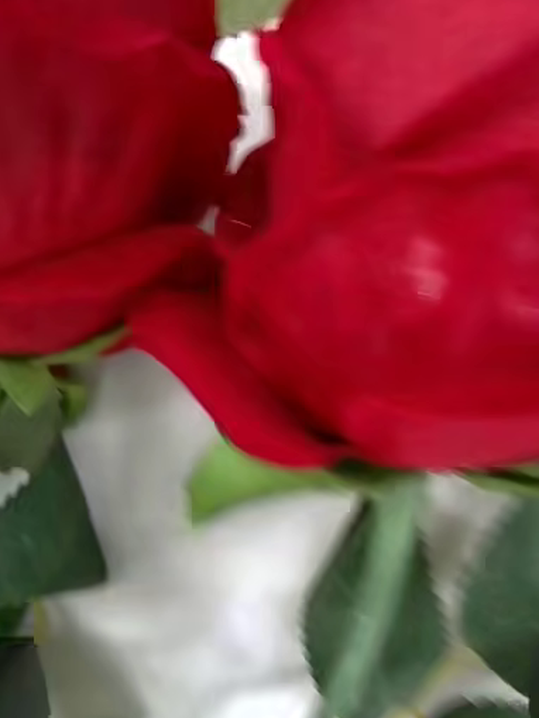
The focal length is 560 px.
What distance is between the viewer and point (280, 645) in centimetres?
12.6

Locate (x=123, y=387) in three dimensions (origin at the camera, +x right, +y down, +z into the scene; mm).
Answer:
(-32, 6, 124)

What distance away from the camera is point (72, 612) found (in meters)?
0.13

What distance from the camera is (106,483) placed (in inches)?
5.00

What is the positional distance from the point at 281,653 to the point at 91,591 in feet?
0.16

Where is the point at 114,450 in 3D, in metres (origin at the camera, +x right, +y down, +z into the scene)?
(-0.035, 0.021, 0.126)

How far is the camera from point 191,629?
0.13 metres

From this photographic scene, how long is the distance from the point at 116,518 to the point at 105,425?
22 mm

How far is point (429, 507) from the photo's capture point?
118 millimetres

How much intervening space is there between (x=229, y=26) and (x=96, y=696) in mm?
155

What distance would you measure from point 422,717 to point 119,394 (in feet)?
0.33

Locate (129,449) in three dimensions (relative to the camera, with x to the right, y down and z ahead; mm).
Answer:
(-32, 20, 125)

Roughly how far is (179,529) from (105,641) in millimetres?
36

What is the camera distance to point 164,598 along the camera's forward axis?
128mm

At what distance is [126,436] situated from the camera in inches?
4.92

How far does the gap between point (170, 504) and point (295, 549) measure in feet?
0.10

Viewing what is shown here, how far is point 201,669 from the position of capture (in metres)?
0.13

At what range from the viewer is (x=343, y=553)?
0.12 metres
